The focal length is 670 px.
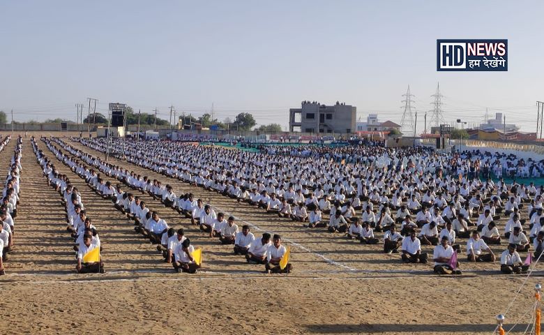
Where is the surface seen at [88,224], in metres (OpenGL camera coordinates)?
(-3.79, -1.18, -13.80)

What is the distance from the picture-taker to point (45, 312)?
32.6 feet

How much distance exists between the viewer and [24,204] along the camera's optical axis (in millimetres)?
23797

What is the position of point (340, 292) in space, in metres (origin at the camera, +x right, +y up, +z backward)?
(1.22, -2.23, -11.85)

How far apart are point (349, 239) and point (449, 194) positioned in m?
10.2

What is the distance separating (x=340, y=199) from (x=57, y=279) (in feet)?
50.4

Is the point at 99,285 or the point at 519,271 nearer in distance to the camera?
the point at 99,285

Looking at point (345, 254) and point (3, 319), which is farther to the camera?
point (345, 254)

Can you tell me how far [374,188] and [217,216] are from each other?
11.6m

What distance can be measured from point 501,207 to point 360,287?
1425 centimetres

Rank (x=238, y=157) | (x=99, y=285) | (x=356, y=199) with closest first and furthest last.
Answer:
(x=99, y=285) → (x=356, y=199) → (x=238, y=157)

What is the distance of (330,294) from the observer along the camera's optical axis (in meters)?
11.7

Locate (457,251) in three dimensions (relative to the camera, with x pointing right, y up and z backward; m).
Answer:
(4.11, -1.87, -14.80)

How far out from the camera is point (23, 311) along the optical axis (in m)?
9.91

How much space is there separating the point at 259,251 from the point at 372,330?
4.81 meters

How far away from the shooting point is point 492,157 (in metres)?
46.3

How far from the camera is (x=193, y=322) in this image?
385 inches

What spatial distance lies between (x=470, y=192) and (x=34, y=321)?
22.0 meters

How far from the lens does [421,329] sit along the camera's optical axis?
9.83m

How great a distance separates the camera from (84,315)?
9875 mm

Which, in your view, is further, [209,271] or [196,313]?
[209,271]

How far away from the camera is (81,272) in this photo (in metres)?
12.6

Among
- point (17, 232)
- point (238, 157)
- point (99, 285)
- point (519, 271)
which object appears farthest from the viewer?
point (238, 157)
